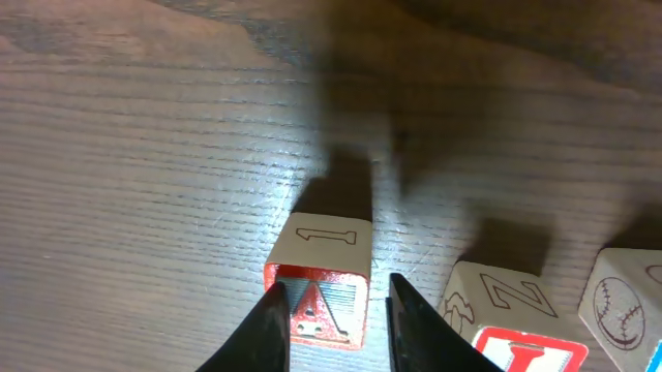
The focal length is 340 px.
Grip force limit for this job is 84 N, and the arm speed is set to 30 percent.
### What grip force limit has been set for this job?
84 N

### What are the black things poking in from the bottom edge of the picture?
They are the fingers of the gripper.

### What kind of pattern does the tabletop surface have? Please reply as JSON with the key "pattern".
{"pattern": "wood grain"}

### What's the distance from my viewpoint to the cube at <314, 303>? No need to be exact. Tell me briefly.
96 mm, roughly.

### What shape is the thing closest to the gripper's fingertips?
It is shaped like a cube.

